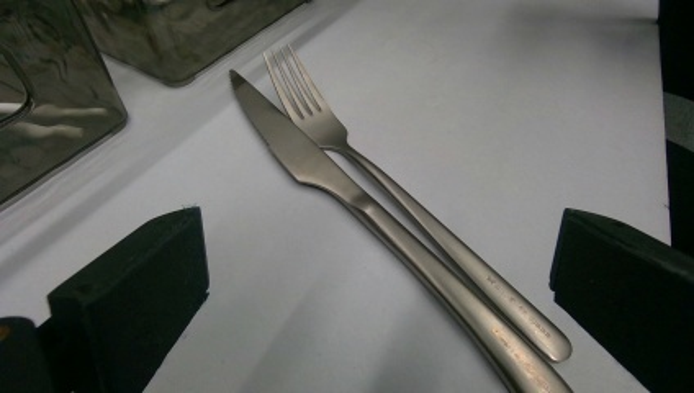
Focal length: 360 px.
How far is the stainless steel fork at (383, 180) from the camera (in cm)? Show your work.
Actual size ≈ 22.4 cm
Endpoints: (263, 55), (555, 361)
Size in pixels = sqrt((555 - 263)^2 + (361 - 55)^2) = 423 px
Distance from the camera = focal length * actual size / size in pixels = 360 * 22.4 / 423 = 19.1 cm
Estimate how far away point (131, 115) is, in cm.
18.9
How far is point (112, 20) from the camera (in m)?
0.188
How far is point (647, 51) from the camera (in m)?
0.280
